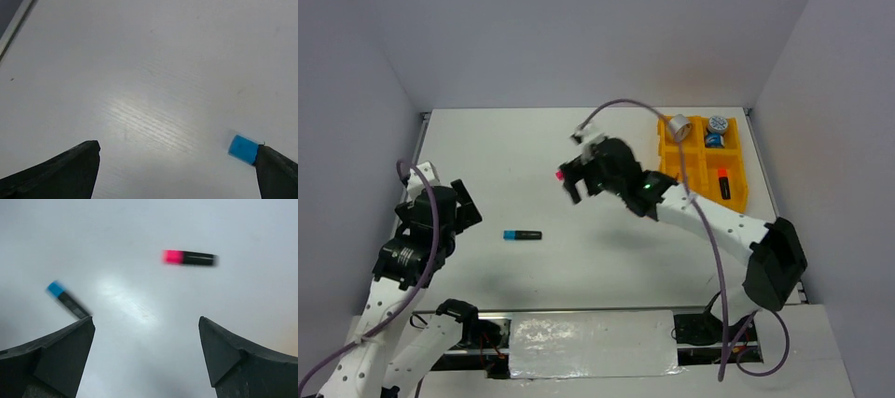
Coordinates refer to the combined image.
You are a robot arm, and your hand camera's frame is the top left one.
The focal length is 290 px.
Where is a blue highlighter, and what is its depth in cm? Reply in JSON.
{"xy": [244, 148], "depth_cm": 35.5}
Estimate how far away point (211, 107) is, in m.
0.372
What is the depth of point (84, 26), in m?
0.371
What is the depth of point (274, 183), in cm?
11.7
